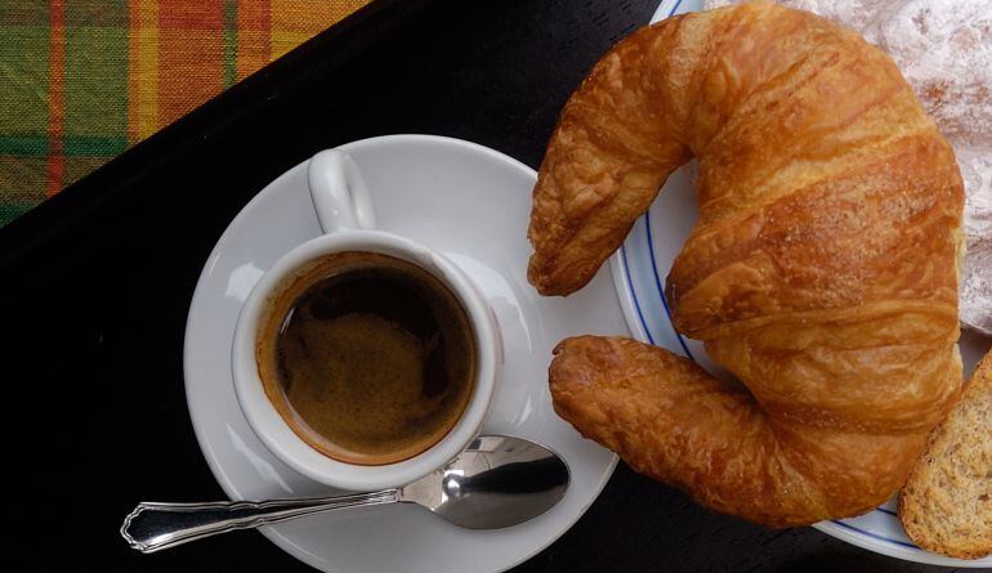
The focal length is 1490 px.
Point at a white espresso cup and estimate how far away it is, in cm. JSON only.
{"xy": [344, 237], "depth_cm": 35.4}
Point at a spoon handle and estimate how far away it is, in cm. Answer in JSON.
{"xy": [227, 518], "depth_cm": 38.2}
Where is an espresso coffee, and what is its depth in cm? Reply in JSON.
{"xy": [367, 358], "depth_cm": 38.5}
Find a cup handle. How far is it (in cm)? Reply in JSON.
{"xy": [339, 192], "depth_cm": 35.5}
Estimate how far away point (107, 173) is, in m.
0.414
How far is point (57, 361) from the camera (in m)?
0.417
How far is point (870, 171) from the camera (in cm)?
32.5
